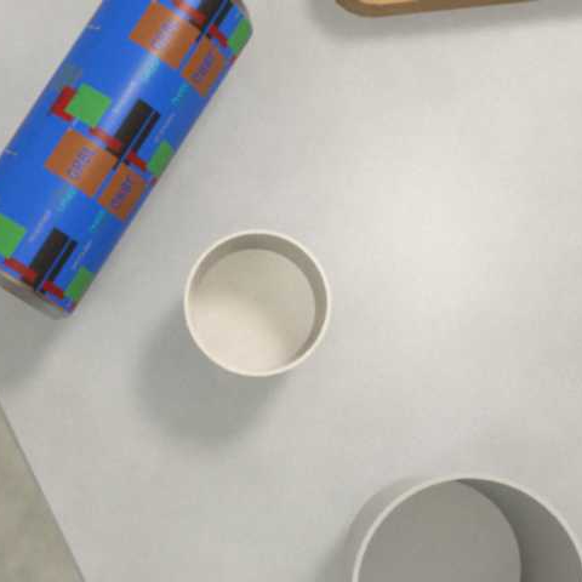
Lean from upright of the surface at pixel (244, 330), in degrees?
90

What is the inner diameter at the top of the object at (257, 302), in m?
0.050

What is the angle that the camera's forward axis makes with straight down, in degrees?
7

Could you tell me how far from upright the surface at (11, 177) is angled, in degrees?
59

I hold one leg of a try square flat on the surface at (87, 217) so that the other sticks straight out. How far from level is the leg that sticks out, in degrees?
52

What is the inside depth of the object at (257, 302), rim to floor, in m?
0.029

